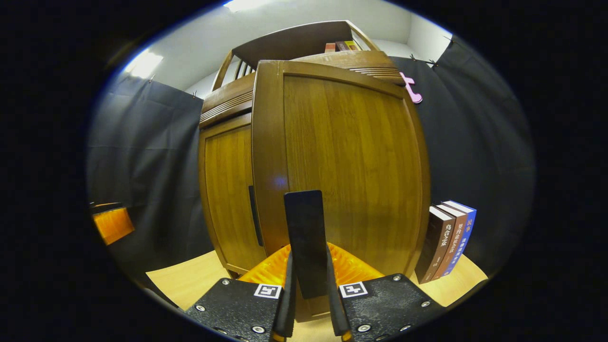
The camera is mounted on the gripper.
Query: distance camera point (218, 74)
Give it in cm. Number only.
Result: 41.7
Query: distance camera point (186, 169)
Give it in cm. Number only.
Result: 89.0
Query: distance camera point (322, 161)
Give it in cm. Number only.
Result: 17.0
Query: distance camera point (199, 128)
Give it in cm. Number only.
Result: 36.3
